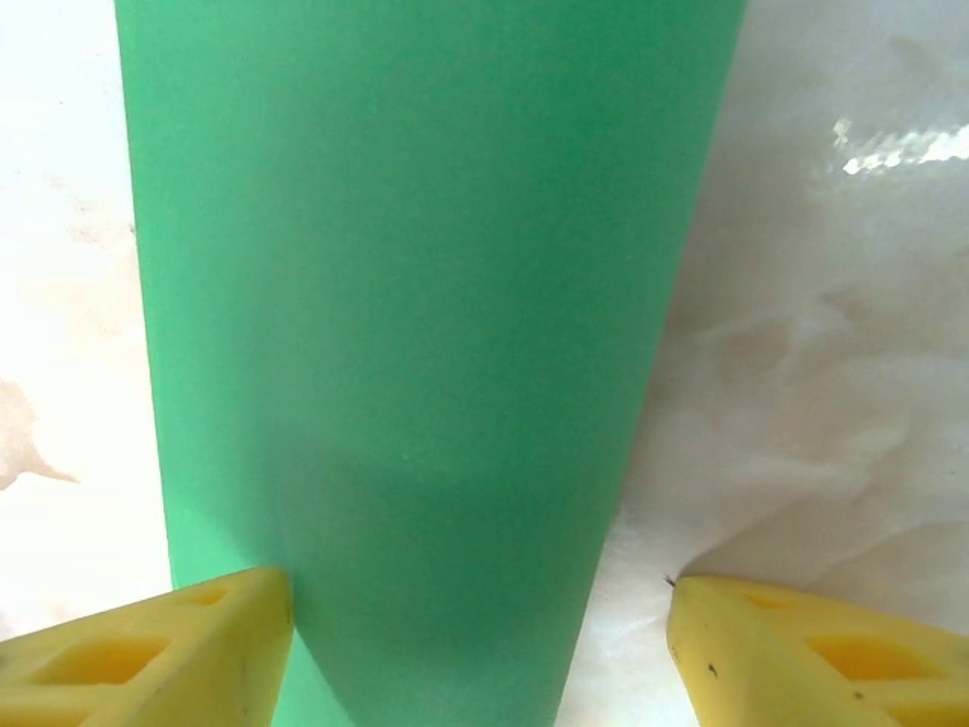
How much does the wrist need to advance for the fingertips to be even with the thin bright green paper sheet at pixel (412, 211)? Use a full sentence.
For the fingertips to be even with the thin bright green paper sheet at pixel (412, 211), the arm must advance 0.6 cm.

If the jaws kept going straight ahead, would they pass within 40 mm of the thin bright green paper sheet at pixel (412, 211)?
nope

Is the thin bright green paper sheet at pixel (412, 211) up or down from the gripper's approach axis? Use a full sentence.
To aim directly at the thin bright green paper sheet at pixel (412, 211), the end effector must shift, in its own frame, up.

